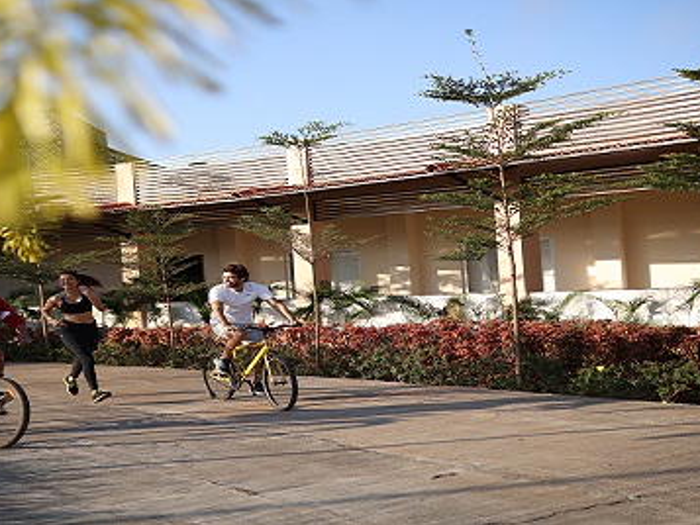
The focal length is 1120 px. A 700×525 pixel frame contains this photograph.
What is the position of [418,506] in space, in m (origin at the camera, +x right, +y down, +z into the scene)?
(0.42, 1.48, 6.82)

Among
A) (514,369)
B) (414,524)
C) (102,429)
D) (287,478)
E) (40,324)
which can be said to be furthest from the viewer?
(40,324)

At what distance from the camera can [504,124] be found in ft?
49.4

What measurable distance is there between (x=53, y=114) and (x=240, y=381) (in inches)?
446

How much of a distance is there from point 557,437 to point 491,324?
646 centimetres

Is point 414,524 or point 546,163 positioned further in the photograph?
point 546,163

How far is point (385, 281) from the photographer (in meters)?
24.2

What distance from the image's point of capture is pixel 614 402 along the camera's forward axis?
11.1 meters

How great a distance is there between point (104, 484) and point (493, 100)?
24.6 ft

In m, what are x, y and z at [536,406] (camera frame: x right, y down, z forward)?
(1.85, 1.43, 11.20)

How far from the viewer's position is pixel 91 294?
40.2ft

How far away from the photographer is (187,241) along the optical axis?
27.3 metres

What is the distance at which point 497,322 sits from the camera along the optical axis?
15.9 m

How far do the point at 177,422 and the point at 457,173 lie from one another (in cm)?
952

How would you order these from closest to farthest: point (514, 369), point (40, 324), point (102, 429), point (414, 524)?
point (414, 524)
point (102, 429)
point (514, 369)
point (40, 324)

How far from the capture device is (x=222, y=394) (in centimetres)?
1293

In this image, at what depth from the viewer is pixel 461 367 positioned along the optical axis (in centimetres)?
1413

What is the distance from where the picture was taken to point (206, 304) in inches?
878

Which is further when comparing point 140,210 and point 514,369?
point 140,210

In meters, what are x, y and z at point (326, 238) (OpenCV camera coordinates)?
(-0.38, -0.39, 17.92)

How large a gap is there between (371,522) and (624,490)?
5.58 feet

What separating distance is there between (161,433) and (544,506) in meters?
4.45

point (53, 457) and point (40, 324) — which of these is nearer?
point (53, 457)
